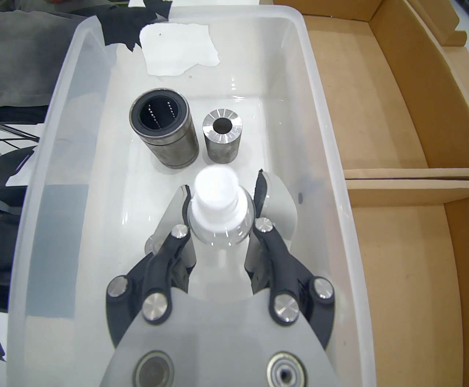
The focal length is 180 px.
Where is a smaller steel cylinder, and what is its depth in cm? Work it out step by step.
Pixel: (222, 125)
Endpoints: (204, 136), (240, 136)
Size in the image = 240 - 204 = 36 px
Physical size ≈ 3.4 cm
Depth = focal length × physical size / size in the image = 180 × 3.4 / 36 = 17.0 cm
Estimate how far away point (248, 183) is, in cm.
20.7
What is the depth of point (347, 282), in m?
0.094
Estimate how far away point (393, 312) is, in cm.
16.8
